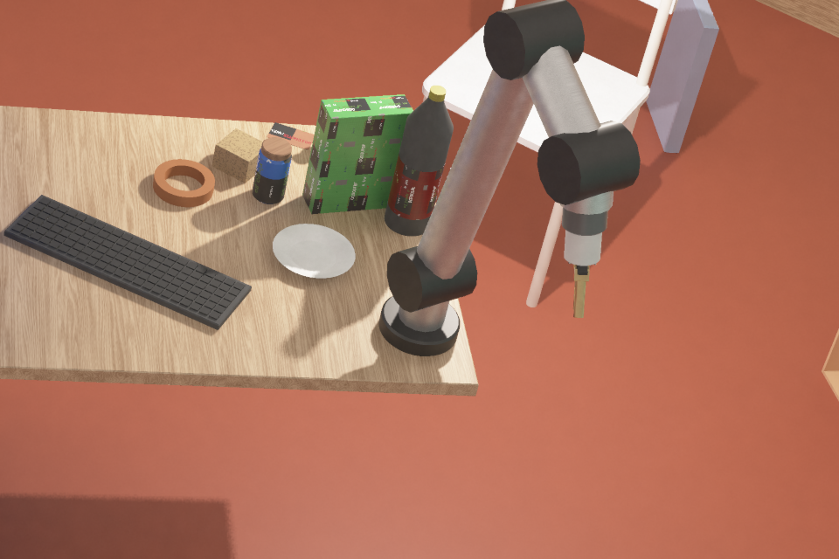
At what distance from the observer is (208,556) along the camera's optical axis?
15.872 feet

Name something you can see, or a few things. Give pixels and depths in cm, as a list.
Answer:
- box (237, 155): 440.0 cm
- bottle (419, 165): 429.0 cm

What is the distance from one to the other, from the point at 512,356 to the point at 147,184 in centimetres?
139.3

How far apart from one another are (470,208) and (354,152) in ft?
1.52

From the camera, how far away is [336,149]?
4.30m

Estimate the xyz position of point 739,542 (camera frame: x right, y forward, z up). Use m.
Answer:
(0.709, 5.165, -0.583)

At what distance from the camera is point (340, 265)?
4.28m

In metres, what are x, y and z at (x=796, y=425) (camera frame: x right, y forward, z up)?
(0.889, 5.501, -0.345)

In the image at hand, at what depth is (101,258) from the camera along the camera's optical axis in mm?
4163

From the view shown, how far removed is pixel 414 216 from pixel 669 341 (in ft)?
4.75

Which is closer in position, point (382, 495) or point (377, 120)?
point (377, 120)

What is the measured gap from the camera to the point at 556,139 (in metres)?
3.60

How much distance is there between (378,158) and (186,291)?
47.3 centimetres

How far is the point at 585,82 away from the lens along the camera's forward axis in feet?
18.38

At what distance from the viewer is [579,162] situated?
3.57 meters

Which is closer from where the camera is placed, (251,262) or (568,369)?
(251,262)

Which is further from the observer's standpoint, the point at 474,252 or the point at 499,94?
the point at 474,252

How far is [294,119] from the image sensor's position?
6.05 m
